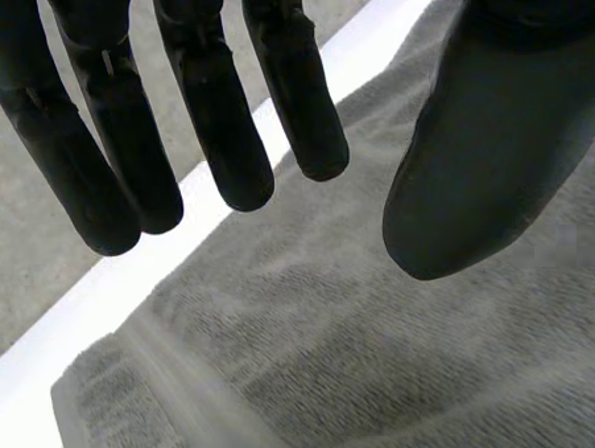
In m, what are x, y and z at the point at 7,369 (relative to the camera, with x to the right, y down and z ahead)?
(-0.334, 0.167, 0.563)

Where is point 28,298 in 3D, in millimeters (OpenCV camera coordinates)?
(-343, 94, 631)

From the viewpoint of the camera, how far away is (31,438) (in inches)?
16.02

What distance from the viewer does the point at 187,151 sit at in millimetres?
752

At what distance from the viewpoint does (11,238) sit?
619 millimetres

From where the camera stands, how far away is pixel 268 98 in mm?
821

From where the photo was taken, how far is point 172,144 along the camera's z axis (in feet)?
2.421

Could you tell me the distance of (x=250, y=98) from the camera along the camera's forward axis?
2.641 ft

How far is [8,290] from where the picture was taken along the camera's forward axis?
0.618 metres

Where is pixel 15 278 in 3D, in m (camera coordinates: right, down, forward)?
(-0.355, 0.068, 0.622)

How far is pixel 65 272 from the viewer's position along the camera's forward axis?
0.657m

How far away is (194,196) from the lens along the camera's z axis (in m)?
0.647
